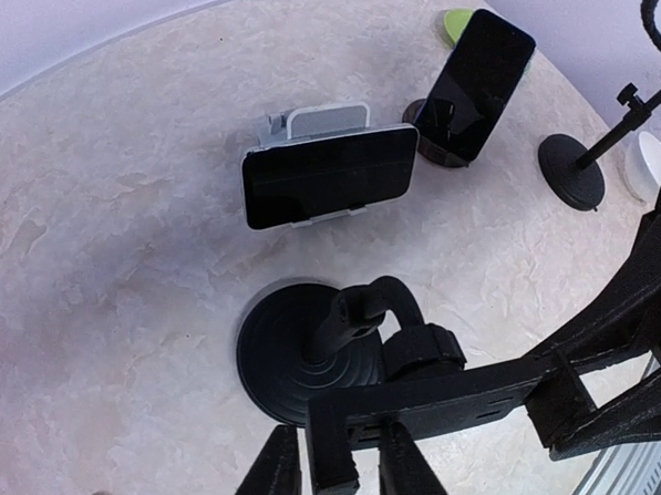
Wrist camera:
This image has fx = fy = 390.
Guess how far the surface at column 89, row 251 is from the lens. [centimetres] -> 28.5 cm.
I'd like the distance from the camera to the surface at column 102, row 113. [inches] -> 13.2 in.
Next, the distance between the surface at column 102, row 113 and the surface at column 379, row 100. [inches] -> 11.7 in.
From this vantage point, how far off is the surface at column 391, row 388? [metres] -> 0.091 m.
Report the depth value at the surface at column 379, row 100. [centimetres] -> 41.3 cm.
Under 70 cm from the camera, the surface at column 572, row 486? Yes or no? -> Yes.
